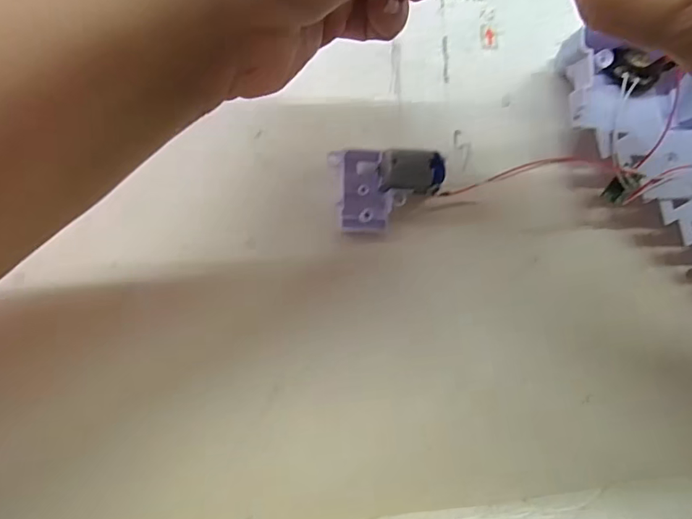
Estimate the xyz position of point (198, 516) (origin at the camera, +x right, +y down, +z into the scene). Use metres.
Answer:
(-0.061, 0.106, 0.196)

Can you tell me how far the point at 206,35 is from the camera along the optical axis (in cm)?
10.7

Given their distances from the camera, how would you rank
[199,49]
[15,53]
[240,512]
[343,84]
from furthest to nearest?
[343,84], [240,512], [199,49], [15,53]

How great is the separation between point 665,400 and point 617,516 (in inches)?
2.42

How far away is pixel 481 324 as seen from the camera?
0.221m

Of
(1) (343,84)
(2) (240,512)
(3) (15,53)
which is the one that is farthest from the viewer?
(1) (343,84)

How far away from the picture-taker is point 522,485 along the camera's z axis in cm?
22.1

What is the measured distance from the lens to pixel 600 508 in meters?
0.224

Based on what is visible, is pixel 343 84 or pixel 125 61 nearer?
pixel 125 61

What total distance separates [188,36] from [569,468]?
23.8 centimetres

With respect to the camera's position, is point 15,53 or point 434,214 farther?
point 434,214

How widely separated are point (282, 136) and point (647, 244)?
19.0 centimetres

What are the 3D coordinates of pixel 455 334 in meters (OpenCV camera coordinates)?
(0.051, 0.035, 0.220)

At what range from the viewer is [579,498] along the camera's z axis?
0.224 metres

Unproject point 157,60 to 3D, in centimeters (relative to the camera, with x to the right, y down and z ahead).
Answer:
(-4.2, -4.4, 10.5)

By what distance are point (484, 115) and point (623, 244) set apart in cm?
9.5

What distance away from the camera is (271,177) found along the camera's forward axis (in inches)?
8.34

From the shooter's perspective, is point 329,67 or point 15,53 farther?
point 329,67

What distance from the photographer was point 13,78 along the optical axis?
0.091 metres

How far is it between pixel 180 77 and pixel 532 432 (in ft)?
0.687

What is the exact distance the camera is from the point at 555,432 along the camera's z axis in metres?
0.225

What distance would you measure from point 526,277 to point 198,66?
175mm

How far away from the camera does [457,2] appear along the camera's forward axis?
0.761 feet
